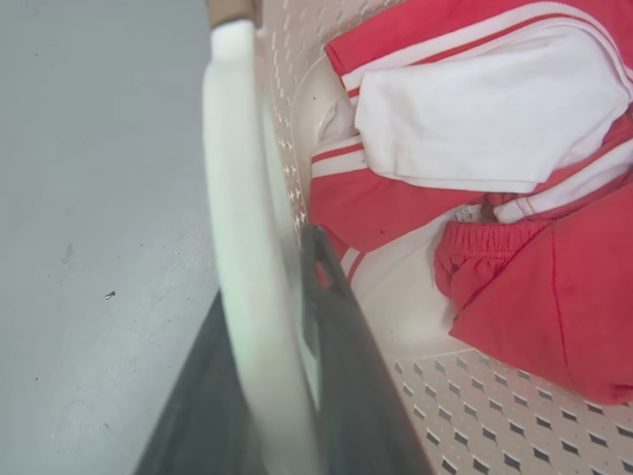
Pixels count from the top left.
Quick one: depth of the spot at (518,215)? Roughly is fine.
237 mm

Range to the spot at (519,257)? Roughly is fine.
237 mm

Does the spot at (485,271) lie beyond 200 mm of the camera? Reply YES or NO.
YES

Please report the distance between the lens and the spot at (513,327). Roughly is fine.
239 mm

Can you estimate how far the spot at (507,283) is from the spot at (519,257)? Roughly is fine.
16 mm

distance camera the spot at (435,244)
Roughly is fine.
270 mm

